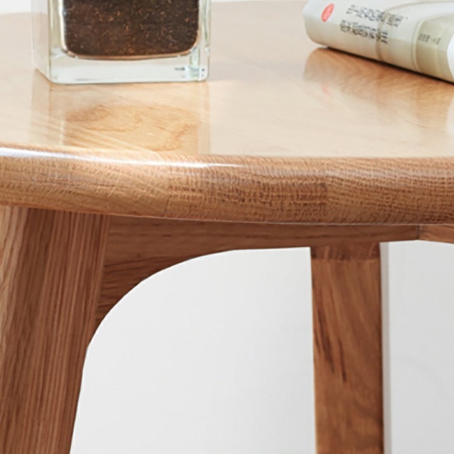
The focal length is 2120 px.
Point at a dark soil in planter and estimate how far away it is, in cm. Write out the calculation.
Position in the image: (130, 9)
Edge pixels: (64, 9), (198, 10)
Apparent size = √((198 − 64)² + (10 − 9)²) = 134 px
True size ≈ 6.0 cm
Distance from the camera = focal length × true size ÷ apparent size = 2120 × 6.0 ÷ 134 = 94.9 cm
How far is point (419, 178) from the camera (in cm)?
77.4
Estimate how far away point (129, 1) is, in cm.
94.9
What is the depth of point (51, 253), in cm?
93.6
